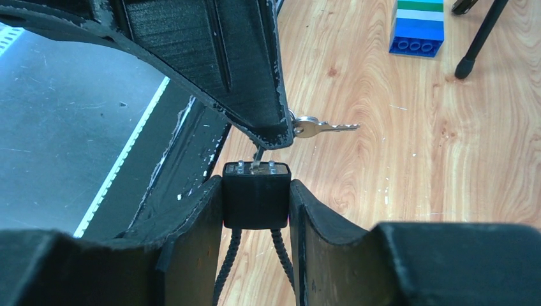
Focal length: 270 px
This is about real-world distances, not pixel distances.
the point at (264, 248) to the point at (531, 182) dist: 0.308 m.
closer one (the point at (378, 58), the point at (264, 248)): The point at (264, 248).
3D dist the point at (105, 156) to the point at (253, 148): 0.206 m.
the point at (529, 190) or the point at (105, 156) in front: The point at (529, 190).
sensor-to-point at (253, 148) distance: 0.360 m.
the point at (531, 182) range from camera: 0.305 m.
